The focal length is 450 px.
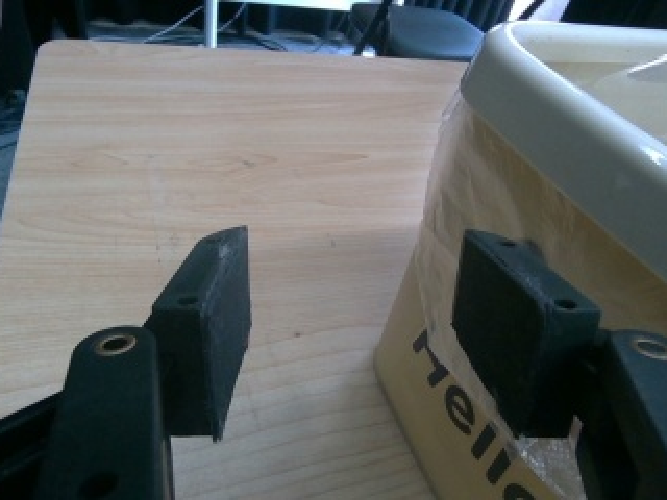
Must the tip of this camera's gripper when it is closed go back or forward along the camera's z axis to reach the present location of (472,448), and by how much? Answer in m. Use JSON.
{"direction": "forward", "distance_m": 0.037}

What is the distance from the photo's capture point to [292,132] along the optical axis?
348 mm

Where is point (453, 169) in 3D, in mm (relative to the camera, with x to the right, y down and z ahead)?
(35, -24, 135)

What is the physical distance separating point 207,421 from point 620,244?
8.6 centimetres

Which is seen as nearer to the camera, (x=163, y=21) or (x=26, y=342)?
(x=26, y=342)

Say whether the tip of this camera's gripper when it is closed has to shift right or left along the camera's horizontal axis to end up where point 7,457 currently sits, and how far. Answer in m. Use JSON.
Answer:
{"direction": "left", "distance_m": 0.050}

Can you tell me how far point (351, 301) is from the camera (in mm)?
238

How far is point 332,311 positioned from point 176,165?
0.476ft

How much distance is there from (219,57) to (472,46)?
2.963 ft

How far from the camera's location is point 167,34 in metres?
1.783

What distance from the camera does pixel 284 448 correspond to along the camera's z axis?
0.576 ft

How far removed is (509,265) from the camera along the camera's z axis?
0.083 meters

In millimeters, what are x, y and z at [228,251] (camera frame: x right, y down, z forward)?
(-22, 0, 95)

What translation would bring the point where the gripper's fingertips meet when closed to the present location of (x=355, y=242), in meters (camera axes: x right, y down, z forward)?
(0.008, -0.011, 0.159)

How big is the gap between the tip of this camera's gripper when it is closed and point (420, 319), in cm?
6.5

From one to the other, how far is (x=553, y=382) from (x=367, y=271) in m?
0.183

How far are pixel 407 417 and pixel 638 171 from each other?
133mm

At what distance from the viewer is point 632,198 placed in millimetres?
87

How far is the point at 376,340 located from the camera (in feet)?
0.731

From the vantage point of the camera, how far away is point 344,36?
82.26 inches

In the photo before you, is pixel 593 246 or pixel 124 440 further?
pixel 593 246

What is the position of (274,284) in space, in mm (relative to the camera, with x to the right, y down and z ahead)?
(-31, 18, 235)

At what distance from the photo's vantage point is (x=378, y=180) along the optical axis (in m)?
0.325

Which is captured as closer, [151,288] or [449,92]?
[151,288]

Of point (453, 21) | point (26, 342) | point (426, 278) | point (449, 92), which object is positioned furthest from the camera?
point (453, 21)

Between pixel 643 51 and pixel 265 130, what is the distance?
0.243 metres

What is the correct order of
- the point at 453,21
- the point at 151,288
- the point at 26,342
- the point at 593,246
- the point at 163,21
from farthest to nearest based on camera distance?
1. the point at 163,21
2. the point at 453,21
3. the point at 151,288
4. the point at 26,342
5. the point at 593,246
